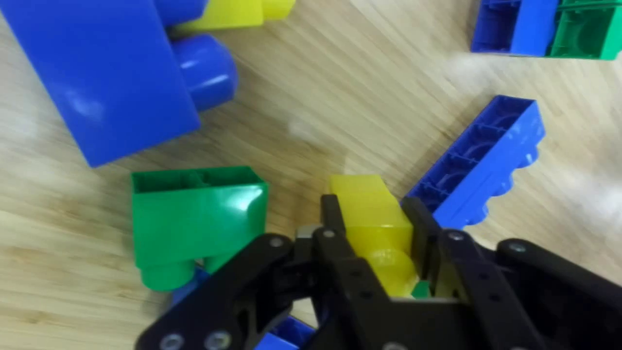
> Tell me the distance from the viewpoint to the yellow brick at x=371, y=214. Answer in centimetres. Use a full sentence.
The distance from the camera to the yellow brick at x=371, y=214 is 15.4 cm.
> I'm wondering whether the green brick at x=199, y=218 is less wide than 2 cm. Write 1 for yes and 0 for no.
0
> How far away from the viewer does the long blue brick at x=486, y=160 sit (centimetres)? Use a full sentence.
Looking through the camera, the long blue brick at x=486, y=160 is about 25.0 cm away.
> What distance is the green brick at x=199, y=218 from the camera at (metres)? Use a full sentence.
The distance from the camera to the green brick at x=199, y=218 is 0.167 m.
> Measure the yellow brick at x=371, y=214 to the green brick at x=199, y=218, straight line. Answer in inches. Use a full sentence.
The distance separating the yellow brick at x=371, y=214 and the green brick at x=199, y=218 is roughly 3.1 in.
